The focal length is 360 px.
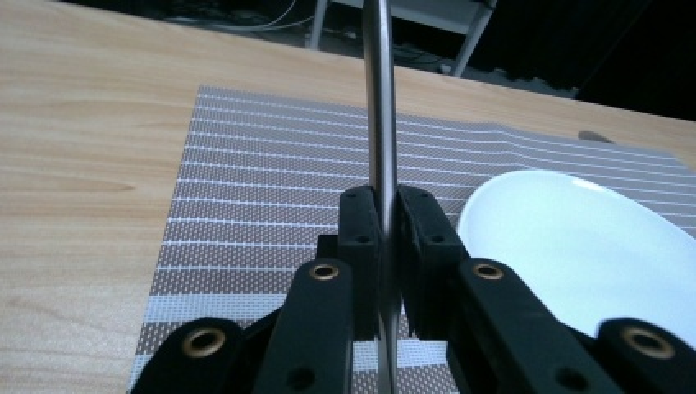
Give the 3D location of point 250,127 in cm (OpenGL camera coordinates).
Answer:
(-6.0, 4.3, -22.1)

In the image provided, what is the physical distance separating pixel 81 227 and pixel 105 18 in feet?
0.638

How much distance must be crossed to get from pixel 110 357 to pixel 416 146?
0.676ft

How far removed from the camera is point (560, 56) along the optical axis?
207.0cm

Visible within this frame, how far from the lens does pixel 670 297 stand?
0.674 feet

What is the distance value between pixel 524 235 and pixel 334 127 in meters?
0.138

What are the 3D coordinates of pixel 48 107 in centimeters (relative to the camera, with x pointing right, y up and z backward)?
(-16.0, 4.8, -18.9)

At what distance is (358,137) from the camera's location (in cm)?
24.3

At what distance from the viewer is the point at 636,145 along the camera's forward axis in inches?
14.00

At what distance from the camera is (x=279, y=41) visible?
1614 mm

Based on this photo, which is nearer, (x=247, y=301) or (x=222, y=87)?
(x=247, y=301)

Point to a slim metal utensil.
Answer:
(378, 99)

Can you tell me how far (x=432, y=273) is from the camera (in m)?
0.078

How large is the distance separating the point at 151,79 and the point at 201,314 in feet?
0.544

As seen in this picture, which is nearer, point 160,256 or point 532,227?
point 160,256

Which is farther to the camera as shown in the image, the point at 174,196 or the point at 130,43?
the point at 130,43

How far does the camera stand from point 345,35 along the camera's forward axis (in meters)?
1.867

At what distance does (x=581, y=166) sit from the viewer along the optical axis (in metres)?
0.295
